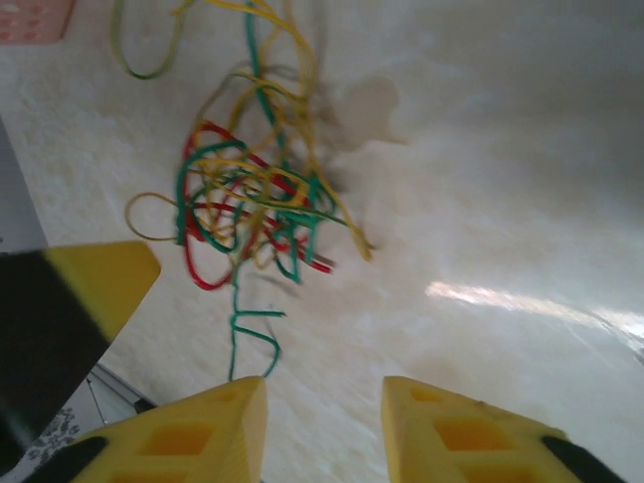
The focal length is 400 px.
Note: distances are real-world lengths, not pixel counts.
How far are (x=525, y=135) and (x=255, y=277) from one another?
164 millimetres

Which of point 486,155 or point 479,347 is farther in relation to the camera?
point 479,347

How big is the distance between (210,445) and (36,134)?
0.467m

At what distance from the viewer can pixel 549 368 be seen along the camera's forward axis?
0.141 m

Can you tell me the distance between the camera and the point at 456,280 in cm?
15.3

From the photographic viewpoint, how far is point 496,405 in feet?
0.524

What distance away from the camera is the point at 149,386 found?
1.439ft

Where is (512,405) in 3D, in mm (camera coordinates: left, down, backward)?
(-75, 63, -155)

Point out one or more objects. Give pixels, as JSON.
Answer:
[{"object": "cables", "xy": [242, 201]}]

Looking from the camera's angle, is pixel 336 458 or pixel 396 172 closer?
pixel 396 172

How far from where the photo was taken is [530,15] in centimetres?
11.1

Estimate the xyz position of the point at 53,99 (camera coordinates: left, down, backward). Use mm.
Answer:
(239, -131, -349)

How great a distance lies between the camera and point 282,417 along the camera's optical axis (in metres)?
0.273

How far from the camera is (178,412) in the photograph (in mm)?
73

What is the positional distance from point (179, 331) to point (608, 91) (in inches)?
12.86

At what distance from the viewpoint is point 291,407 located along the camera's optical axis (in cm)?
26.1

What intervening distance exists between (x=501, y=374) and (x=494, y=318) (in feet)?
0.080

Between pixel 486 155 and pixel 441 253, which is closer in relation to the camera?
pixel 486 155
